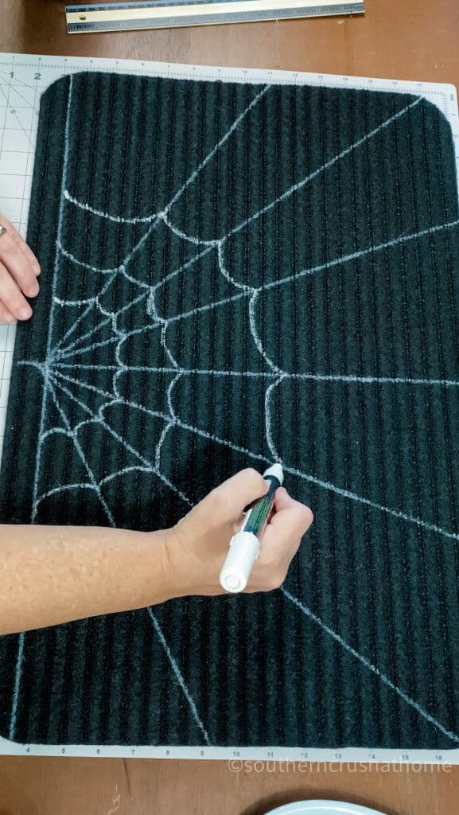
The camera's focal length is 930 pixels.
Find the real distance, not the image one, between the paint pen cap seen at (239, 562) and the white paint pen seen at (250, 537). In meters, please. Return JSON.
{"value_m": 0.024}
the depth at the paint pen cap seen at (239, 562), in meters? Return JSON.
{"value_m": 0.661}
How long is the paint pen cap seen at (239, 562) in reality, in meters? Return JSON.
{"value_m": 0.044}
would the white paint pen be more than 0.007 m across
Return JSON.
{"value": true}
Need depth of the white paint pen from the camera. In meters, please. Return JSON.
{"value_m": 0.679}
